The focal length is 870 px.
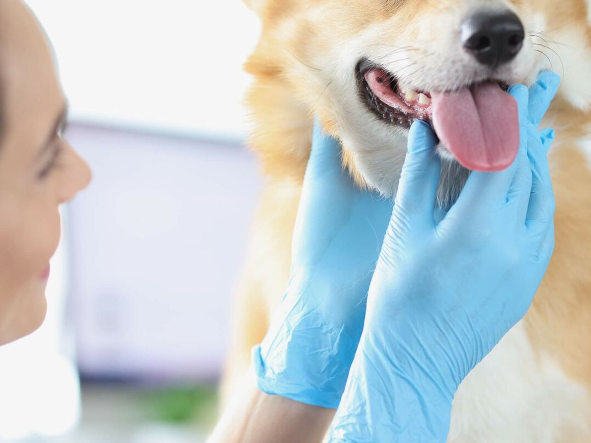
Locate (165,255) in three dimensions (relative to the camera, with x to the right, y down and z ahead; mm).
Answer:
(-340, 89, 2279)

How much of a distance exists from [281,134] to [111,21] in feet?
5.63

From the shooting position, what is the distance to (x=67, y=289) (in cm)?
218

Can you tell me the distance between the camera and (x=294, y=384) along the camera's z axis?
93cm

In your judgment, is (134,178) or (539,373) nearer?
(539,373)

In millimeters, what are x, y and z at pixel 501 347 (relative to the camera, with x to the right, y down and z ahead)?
(218, 133, 955)

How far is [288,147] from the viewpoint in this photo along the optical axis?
1043 mm

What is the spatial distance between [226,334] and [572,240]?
1.50 meters

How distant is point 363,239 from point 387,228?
0.08m

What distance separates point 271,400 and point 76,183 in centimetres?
35

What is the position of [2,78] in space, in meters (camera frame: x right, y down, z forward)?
(-0.21, -0.10, 0.61)

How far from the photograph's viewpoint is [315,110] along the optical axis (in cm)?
102

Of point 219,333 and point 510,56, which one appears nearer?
point 510,56

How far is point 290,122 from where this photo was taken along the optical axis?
1.03 m

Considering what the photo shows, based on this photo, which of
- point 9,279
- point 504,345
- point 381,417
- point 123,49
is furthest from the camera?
point 123,49

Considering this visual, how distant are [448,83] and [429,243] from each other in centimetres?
18

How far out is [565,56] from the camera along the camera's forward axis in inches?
40.6

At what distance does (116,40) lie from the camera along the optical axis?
8.50ft

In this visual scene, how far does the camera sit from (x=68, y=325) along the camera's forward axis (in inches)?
85.8

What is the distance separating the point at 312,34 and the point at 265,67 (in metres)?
0.07

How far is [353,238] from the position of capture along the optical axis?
0.98 m

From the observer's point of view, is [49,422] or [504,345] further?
[49,422]

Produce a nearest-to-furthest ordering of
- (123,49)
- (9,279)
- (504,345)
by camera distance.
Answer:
(9,279), (504,345), (123,49)
